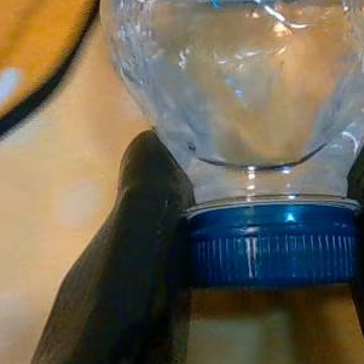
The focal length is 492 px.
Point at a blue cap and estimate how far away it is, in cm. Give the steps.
Location: (272, 241)
Opposite edges: (272, 202), (276, 287)
Apparent span = √((276 - 272)² + (287 - 202)²) = 85 px
Physical span ≈ 1.3 cm
Depth = focal length · physical span / apparent span = 492 · 1.3 / 85 = 7.5 cm
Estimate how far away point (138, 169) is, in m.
0.089
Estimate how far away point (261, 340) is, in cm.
7.8
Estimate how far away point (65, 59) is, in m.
0.119
